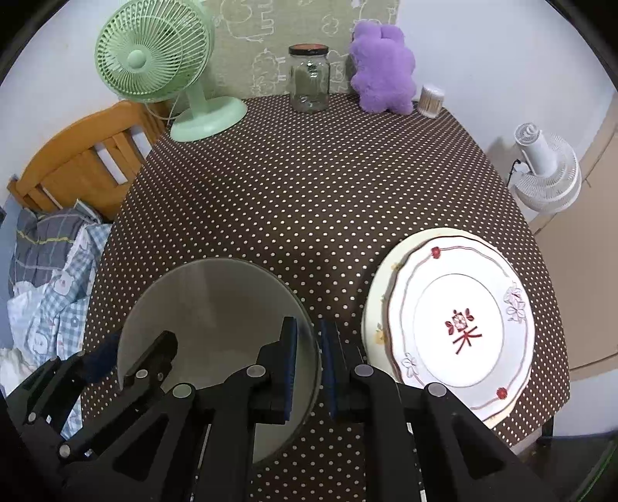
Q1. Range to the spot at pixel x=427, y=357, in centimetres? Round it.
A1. approximately 18 cm

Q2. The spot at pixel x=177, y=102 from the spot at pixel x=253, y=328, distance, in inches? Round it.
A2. approximately 22 in

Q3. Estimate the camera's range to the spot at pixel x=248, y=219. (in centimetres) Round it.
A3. approximately 28 cm

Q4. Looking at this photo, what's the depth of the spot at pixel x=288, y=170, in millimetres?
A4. approximately 316 mm

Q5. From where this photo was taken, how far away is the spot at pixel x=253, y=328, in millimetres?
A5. approximately 149 mm

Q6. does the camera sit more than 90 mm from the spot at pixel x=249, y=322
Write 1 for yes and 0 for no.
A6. 1

